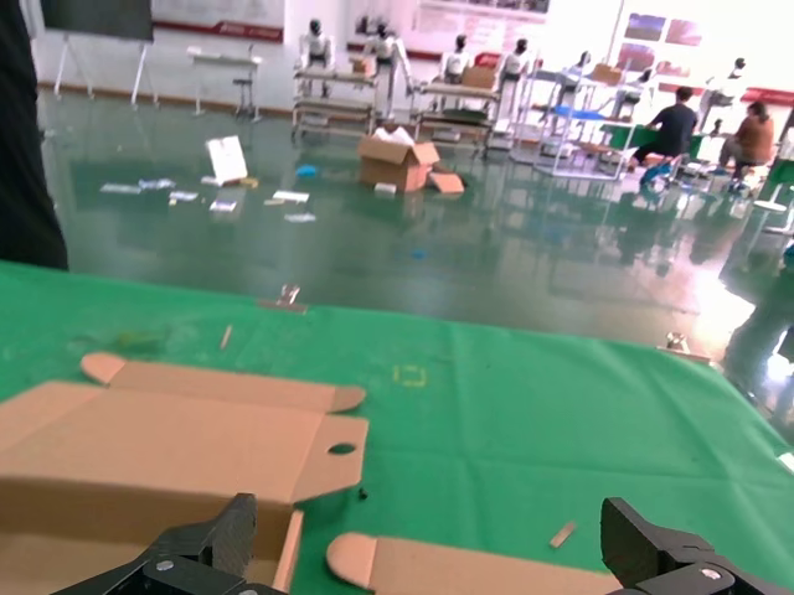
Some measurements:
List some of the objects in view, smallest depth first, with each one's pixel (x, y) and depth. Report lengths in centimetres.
1. open brown cardboard box: [91, 477]; 34.5 cm
2. small cardboard scrap: [382, 565]; 36.3 cm
3. small cardboard scrap: [561, 537]; 40.5 cm
4. small cardboard scrap: [108, 370]; 52.4 cm
5. small cardboard scrap: [227, 158]; 381.3 cm
6. open brown cardboard box: [407, 167]; 411.7 cm
7. small cardboard scrap: [448, 184]; 451.5 cm
8. open brown cardboard box: [604, 73]; 529.7 cm
9. white humanoid robot: [627, 99]; 541.3 cm
10. open brown cardboard box: [479, 77]; 546.9 cm
11. white humanoid robot: [453, 65]; 551.4 cm
12. white humanoid robot: [514, 66]; 552.2 cm
13. white humanoid robot: [390, 52]; 555.4 cm
14. white humanoid robot: [722, 93]; 558.2 cm
15. white humanoid robot: [316, 47]; 566.6 cm

